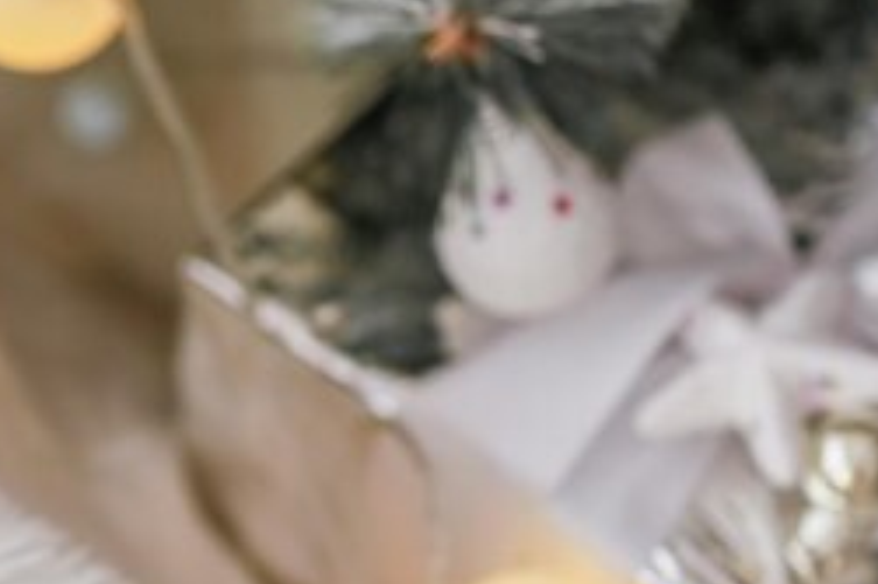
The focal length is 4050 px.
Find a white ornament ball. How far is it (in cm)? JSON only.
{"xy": [522, 222], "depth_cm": 121.8}
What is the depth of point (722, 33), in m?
1.318
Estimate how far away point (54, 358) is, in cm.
156.5
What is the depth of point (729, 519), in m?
1.222
